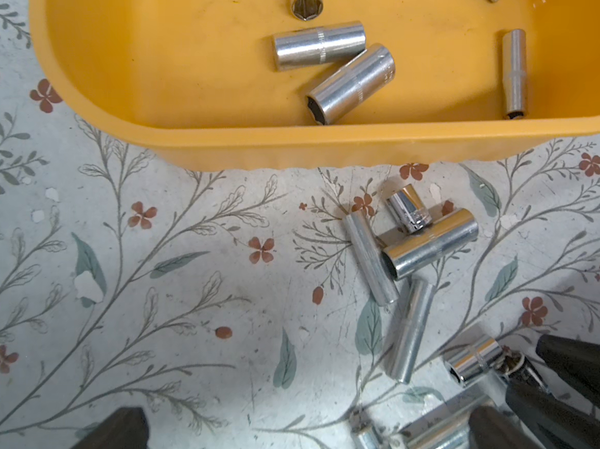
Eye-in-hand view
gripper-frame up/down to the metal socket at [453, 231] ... 9 millimetres up
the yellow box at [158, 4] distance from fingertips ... 211 millimetres
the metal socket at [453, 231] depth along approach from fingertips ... 91 millimetres
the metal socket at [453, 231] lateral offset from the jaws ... 68 millimetres right
